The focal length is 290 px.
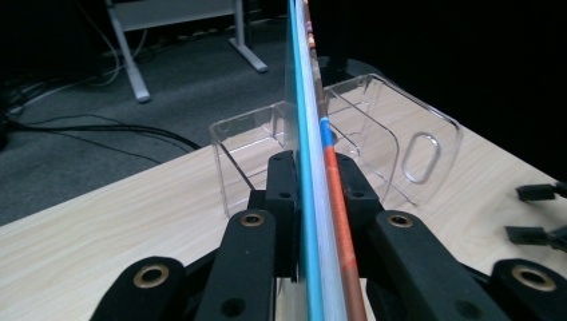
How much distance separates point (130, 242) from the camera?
35.5cm

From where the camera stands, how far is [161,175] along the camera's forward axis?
1.421ft

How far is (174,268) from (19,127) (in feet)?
6.147

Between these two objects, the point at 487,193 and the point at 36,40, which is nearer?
the point at 487,193

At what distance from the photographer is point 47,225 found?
366 millimetres

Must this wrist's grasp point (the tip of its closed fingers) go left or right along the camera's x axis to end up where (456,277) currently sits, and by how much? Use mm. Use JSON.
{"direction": "right", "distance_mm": 23}

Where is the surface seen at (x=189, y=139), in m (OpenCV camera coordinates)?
(-0.462, -0.103, 1.422)

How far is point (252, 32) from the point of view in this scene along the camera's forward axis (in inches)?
92.43

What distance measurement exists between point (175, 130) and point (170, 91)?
1.211 feet

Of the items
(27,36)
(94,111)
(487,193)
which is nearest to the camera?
(487,193)

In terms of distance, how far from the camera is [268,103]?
1.654 metres

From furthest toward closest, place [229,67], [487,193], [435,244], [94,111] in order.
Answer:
[229,67]
[94,111]
[487,193]
[435,244]

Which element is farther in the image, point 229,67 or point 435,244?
point 229,67

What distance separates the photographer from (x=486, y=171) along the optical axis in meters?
0.468

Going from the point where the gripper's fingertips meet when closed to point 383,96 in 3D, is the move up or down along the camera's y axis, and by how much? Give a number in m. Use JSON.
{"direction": "up", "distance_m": 0.097}

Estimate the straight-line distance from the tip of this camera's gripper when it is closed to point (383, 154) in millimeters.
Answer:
256

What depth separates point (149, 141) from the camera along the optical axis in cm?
140.7

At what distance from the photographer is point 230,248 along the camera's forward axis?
6.3cm

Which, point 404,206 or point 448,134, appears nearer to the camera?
point 448,134

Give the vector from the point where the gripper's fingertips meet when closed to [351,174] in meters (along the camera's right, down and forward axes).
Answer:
(0.011, -0.003, -0.023)

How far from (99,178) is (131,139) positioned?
0.253 metres

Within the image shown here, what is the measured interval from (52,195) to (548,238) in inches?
58.67

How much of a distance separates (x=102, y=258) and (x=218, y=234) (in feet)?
0.445

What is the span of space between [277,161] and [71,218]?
38.9 cm

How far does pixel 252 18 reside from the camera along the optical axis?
2.406 m

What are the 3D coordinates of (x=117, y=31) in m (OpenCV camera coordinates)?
(-0.920, -0.714, 1.591)

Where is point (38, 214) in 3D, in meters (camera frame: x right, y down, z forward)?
(-0.321, 0.071, 0.376)
